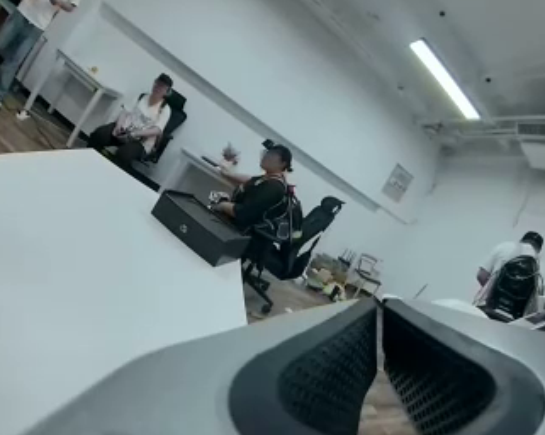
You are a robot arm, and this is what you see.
The depth at point column 272, row 138 is 10.4 ft.
The depth at point column 163, row 14 is 8.4 ft.
Relative to the camera, point column 243, row 129 sits at a depth of 10.2 ft.
In the real scene, point column 163, row 14 and point column 309, row 29 are separated by 5.8 ft, point to point.
Along the camera's viewing axis, point column 168, row 262 is 1.9 ft out.
The straight-line distance between point column 243, row 129 and point column 297, row 58 is 3.7 ft.
From the viewpoint of this photo, point column 340, row 7 is 8.0 ft away.
The depth at point column 297, row 58 is 9.5 ft.
